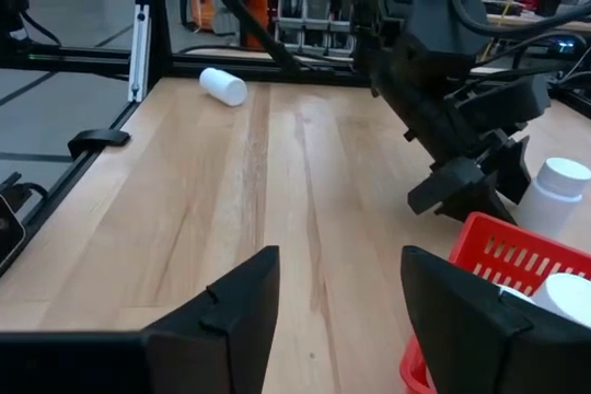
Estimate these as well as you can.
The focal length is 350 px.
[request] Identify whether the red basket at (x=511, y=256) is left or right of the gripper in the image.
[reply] Right.
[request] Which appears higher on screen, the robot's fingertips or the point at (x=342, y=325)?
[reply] The robot's fingertips.
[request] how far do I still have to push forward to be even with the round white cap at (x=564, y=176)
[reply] 18.2 centimetres.
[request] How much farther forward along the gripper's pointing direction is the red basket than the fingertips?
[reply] 12.7 centimetres.
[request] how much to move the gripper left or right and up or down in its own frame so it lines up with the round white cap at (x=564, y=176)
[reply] 20.3 centimetres to the right / 2.8 centimetres down.
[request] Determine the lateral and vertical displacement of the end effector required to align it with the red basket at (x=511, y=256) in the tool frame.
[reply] 13.8 centimetres to the right / 7.2 centimetres down.
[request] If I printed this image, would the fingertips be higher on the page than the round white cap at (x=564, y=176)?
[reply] No.
